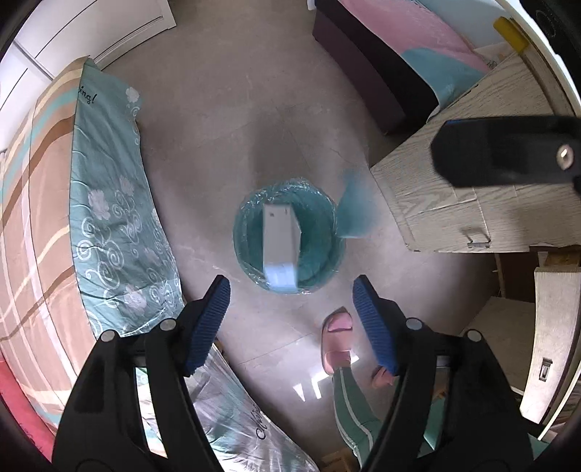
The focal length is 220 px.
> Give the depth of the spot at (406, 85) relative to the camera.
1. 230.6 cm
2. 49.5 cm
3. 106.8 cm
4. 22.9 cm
2
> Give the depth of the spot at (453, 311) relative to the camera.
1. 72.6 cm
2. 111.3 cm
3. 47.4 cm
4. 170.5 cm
1
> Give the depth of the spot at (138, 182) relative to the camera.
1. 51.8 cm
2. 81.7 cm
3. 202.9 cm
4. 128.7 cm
1
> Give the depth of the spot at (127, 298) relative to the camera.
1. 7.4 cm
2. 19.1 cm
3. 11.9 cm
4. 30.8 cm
4
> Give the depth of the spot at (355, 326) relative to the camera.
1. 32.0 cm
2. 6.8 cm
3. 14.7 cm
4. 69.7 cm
4
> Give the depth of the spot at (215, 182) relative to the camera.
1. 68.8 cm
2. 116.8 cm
1
